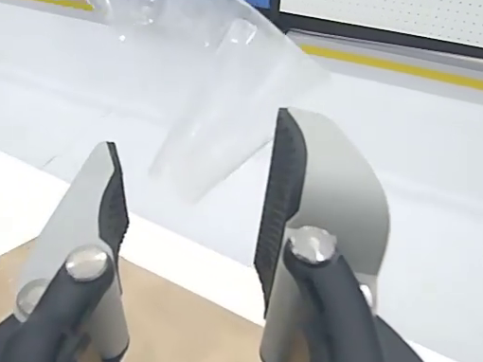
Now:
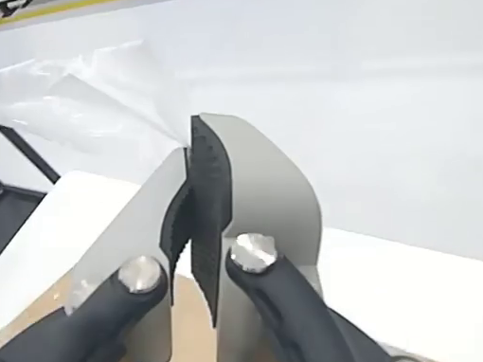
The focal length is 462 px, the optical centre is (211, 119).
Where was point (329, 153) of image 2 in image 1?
[223, 221]
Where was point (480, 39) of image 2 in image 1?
[376, 159]
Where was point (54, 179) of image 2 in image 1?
out of view
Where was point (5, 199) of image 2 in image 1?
out of view
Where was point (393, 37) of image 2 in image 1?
hidden
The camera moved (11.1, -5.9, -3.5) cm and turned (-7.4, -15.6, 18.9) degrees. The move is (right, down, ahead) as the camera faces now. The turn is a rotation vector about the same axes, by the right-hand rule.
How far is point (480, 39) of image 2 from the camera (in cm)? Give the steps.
Same point in image 1: (376, 159)
Lens distortion: too large to triangulate
Depth ≈ 138.4 cm
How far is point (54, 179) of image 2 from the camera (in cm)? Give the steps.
Same point in image 1: out of view, so can't triangulate
Depth ≈ 96.5 cm
